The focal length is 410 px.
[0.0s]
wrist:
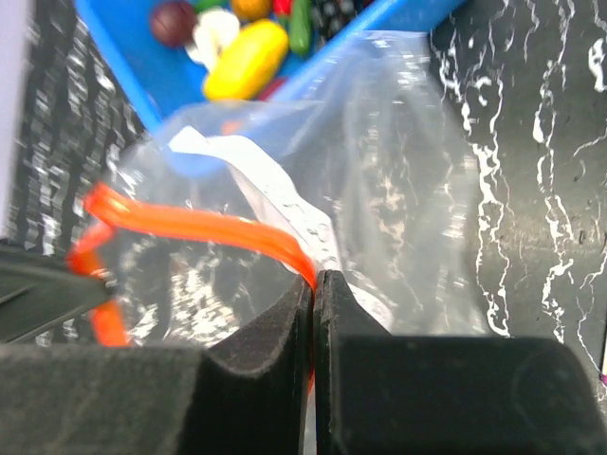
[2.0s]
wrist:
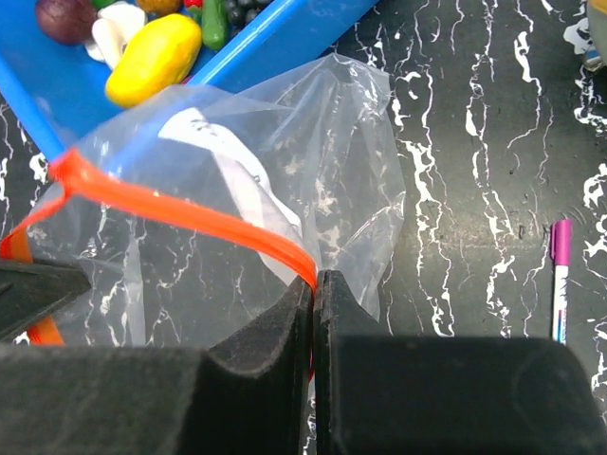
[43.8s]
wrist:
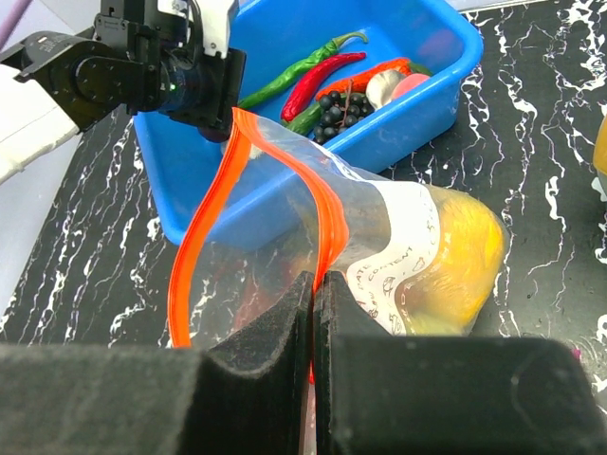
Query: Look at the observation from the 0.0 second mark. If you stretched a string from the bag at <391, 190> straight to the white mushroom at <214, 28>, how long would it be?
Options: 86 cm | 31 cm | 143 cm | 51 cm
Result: 31 cm
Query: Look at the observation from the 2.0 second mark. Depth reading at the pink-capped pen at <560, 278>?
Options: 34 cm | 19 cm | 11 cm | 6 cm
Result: 34 cm
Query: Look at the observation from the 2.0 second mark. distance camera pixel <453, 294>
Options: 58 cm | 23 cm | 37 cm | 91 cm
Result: 37 cm
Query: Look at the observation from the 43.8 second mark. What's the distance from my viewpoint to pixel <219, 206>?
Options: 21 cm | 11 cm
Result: 21 cm
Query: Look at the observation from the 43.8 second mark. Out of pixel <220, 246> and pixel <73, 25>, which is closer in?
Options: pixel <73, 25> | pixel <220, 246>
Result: pixel <220, 246>
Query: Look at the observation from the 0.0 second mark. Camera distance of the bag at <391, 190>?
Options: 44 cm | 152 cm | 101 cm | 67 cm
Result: 44 cm
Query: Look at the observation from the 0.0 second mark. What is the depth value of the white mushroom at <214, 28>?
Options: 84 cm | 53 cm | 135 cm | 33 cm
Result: 53 cm
